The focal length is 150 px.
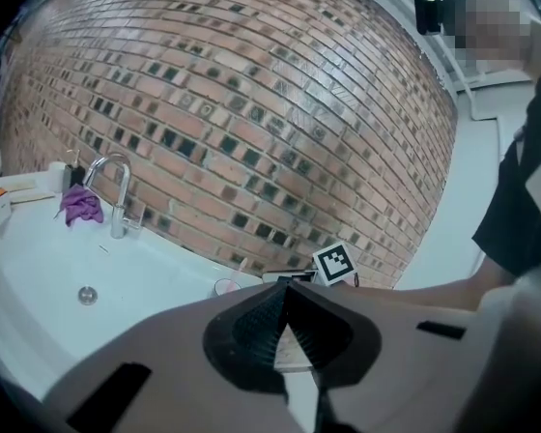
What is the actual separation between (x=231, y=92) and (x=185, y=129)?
173 millimetres

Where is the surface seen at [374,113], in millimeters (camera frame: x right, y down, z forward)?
(391, -393, 400)

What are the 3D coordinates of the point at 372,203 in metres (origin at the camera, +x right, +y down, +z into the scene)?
(0.407, -0.049, 0.504)

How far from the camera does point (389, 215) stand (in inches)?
21.07

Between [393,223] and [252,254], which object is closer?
[252,254]

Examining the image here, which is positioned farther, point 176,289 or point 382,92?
point 382,92

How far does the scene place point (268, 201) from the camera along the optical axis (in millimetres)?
446

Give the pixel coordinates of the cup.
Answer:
(227, 288)

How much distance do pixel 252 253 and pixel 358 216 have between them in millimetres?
424

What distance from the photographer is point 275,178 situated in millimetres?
429

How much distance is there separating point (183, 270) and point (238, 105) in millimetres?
513

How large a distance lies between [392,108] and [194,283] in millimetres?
981

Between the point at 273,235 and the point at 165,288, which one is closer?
the point at 165,288

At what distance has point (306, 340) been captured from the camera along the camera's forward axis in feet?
0.27

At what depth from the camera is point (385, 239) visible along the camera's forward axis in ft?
1.87

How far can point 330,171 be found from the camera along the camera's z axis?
44.5cm

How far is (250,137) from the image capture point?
0.39 meters

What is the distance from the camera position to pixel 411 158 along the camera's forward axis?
473 millimetres
